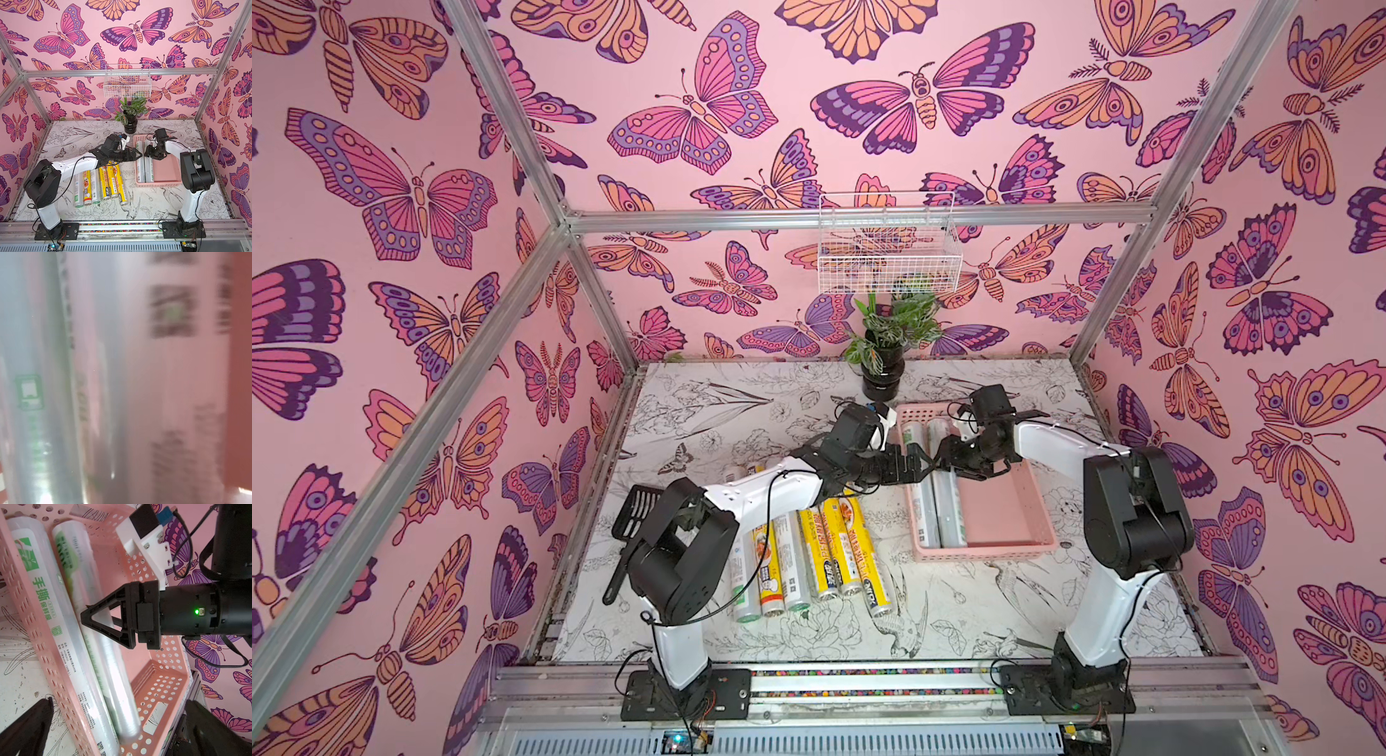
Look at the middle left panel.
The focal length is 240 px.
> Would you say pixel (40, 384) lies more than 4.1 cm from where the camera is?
Yep
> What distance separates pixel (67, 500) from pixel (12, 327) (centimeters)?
Best guess: 6.2 cm.
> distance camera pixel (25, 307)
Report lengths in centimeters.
8.5 cm, roughly.
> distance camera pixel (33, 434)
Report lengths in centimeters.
It's 9.0 cm away.
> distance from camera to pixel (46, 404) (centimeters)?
It's 8.8 cm away.
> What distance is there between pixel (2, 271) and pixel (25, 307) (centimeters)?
Straight line: 1.2 cm.
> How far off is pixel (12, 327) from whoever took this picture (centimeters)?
Maybe 8.6 cm.
